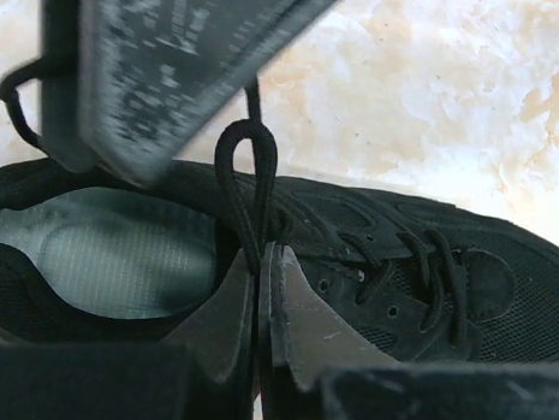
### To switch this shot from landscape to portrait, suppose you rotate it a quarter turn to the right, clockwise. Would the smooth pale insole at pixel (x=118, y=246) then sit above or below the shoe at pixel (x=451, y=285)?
above

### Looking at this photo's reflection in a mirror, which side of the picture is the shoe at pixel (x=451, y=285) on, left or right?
left

